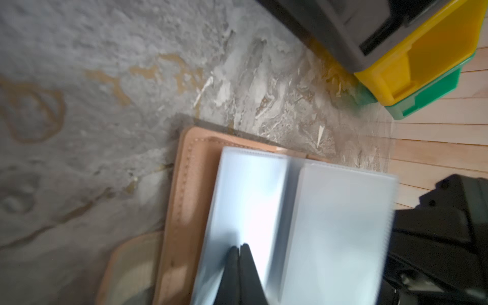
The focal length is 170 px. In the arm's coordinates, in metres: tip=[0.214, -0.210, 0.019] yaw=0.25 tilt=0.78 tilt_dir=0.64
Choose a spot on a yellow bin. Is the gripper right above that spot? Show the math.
Yellow bin: at (441, 43)
Going straight down, the gripper lands at: (231, 246)
Error right in the picture ≈ 0.193 m
Error up in the picture ≈ 0.131 m
Picture right, in the arm's axes = (cos(yaw), sin(yaw)) = (cos(0.25), sin(0.25)) = (0.969, 0.247)
Picture up, in the arm's axes = (-sin(yaw), cos(yaw)) = (-0.247, 0.969)
Move = error right × picture right + error up × picture up = 0.193 × (0.969, 0.247) + 0.131 × (-0.247, 0.969) = (0.155, 0.175) m
Goal = tip + move = (0.214, -0.210) + (0.155, 0.175) = (0.369, -0.035) m
Distance to move = √(0.155² + 0.175²) = 0.234 m
Lined up (within 0.02 m)? 0.234 ≥ 0.02, so no
